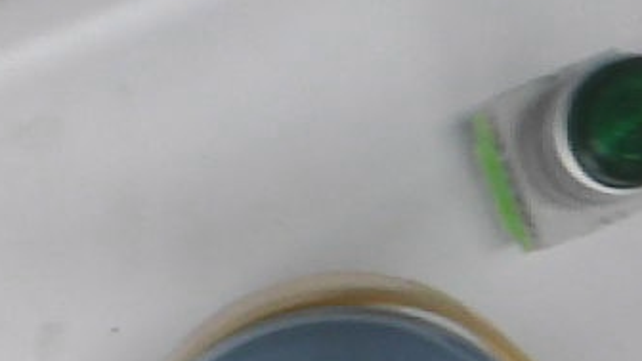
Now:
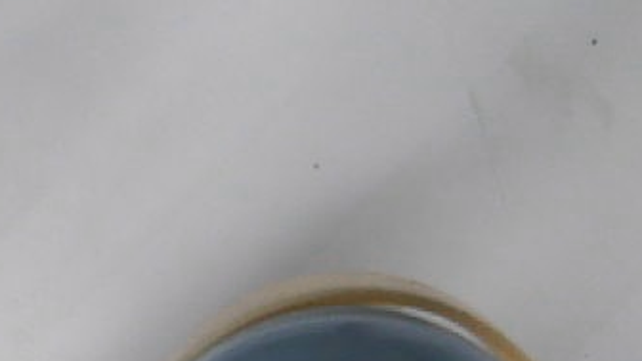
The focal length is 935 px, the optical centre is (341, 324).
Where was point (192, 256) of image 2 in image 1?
out of view
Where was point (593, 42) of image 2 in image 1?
out of view
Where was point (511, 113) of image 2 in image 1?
out of view
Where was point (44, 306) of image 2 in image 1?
out of view
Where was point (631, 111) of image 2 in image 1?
out of view
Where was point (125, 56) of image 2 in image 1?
out of view
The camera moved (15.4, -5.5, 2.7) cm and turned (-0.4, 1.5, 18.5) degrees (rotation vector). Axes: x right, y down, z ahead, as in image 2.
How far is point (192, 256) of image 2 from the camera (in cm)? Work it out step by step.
Same point in image 1: out of view, so can't triangulate
Depth ~ 23.2 cm
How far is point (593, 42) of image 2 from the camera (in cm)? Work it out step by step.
Same point in image 1: out of view, so can't triangulate
Depth ~ 24.3 cm
